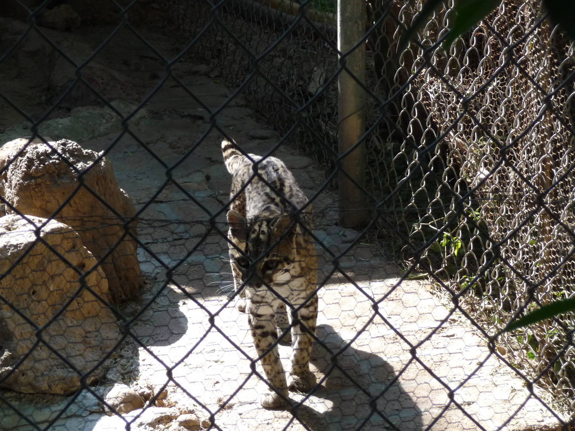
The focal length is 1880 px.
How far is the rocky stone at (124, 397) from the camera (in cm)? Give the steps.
Opposite edges: (104, 399), (143, 399)
Physical size ≈ 6.5 cm
Apparent size = 143 − 104 = 39 px
Distance from the camera = focal length × physical size / apparent size = 1880 × 6.5 / 39 = 313.3 cm
